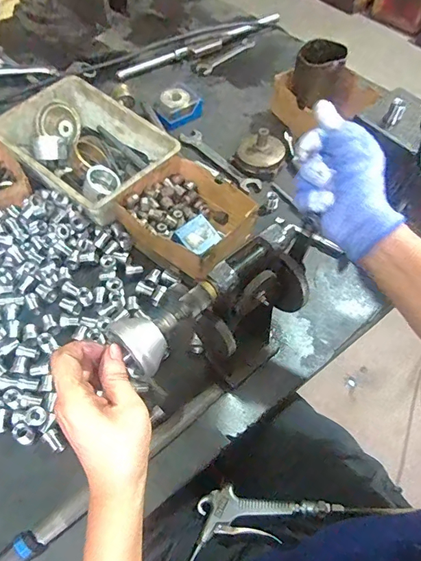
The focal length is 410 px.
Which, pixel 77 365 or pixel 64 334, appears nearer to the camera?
pixel 77 365

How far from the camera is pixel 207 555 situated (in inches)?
18.03

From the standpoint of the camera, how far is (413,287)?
413mm

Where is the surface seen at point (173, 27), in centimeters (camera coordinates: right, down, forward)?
(-8.9, -54.2, 104.2)

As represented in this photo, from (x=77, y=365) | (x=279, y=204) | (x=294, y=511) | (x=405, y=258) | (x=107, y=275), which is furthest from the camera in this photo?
(x=279, y=204)

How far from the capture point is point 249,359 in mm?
502

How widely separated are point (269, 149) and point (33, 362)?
485mm

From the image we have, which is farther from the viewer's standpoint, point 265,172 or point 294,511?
point 265,172

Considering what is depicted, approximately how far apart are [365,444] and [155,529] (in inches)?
28.46

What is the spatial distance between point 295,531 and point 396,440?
70.1cm

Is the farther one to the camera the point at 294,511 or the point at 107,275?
the point at 107,275

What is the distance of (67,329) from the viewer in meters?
0.51

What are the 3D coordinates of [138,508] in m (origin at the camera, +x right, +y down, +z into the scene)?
(-0.052, 0.163, 0.267)

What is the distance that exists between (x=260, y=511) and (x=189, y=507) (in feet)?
0.31

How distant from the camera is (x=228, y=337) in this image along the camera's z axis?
0.39m

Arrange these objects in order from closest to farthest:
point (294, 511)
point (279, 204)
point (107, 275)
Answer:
point (294, 511), point (107, 275), point (279, 204)

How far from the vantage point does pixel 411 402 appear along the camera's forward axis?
43.77 inches

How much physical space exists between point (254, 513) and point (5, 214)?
1.741 ft

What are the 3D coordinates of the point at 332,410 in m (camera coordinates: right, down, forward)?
(0.331, 0.358, 1.089)

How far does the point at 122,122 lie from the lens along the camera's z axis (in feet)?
2.29

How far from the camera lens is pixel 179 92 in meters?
0.79

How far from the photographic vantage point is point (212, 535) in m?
0.47

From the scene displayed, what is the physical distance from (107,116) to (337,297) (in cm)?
46.0
